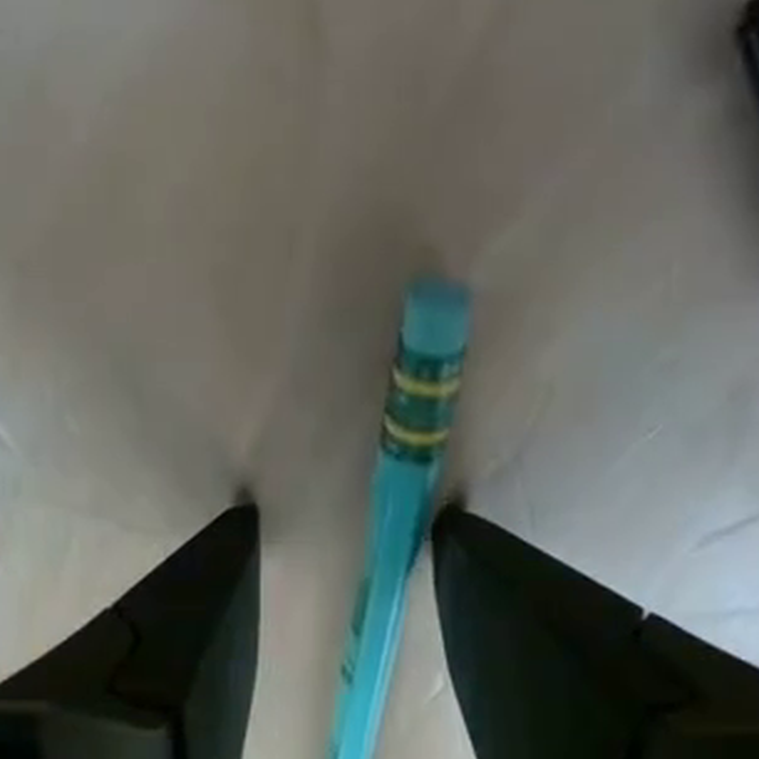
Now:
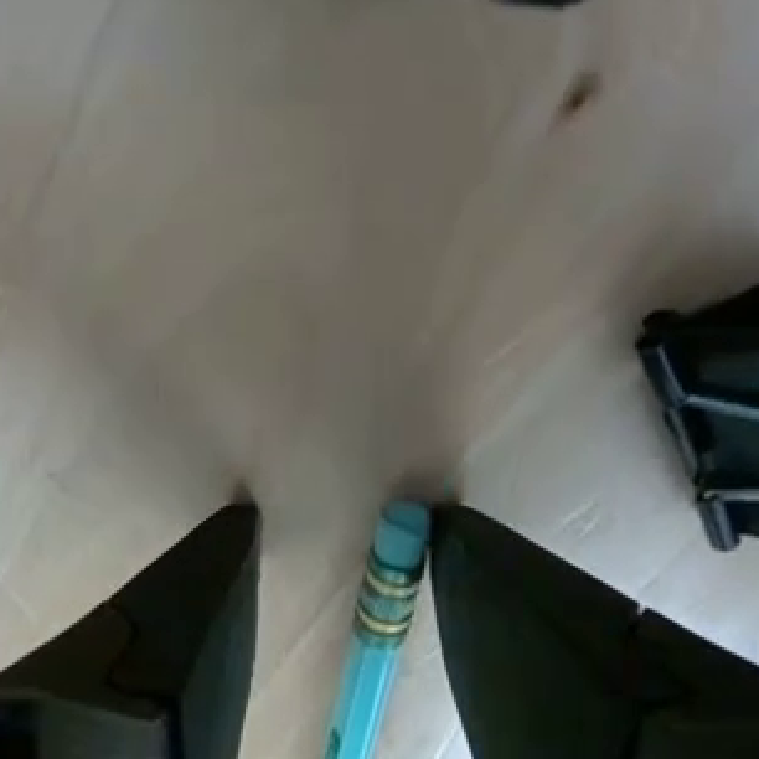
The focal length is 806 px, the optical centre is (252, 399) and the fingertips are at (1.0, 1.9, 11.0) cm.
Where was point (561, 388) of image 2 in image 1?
[635, 123]
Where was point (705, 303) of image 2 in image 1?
out of view
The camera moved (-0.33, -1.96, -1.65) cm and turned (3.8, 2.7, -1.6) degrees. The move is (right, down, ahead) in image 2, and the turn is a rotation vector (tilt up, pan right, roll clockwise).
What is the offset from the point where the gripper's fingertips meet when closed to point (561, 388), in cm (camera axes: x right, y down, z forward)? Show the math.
In image 1: (635, 123)
Lens distortion: small
Corrected for the turn = (635, 123) rotated by (-3.8, -2.7, 1.6) degrees = (589, 196)
Parallax in y = 196 − 388 = -192 px
Pixels from centre = 196 − 399 = -203 px
Depth = (focal length × move down − pixels from centre × move ahead) / parallax = (806 × (-1.96) − (-203) × (-1.65)) / (-192) = (-1579.76 − 334.95) / (-192) = -1914.71 / (-192) = 10.0 cm
Right of the camera = (x − centre x) × depth / focal length = (561 − 252) × 10.0 / 806 = 3.8 cm
Down from the camera = (y − centre y) × depth / focal length = (388 − 399) × 10.0 / 806 = -0.1 cm
From the fingertips = (right, down, depth) − fingertips = (3.8, -0.1, 10.0) − (1.0, 1.9, 11.0) = (2.8, -2.0, -1.0) cm
Between the fingers? no
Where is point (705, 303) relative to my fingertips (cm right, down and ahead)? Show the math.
In image 1: out of view, so can't triangulate
Estimated depth ≈ 9.3 cm
Right of the camera = (x − centre x) × depth / focal length = (705 − 252) × 9.3 / 806 = 5.2 cm
Down from the camera = (y − centre y) × depth / focal length = (303 − 399) × 9.3 / 806 = -1.1 cm
From the fingertips = (right, down, depth) − fingertips = (5.2, -1.1, 9.3) − (1.0, 1.9, 11.0) = (4.2, -3.0, -1.7) cm
Between the fingers? no
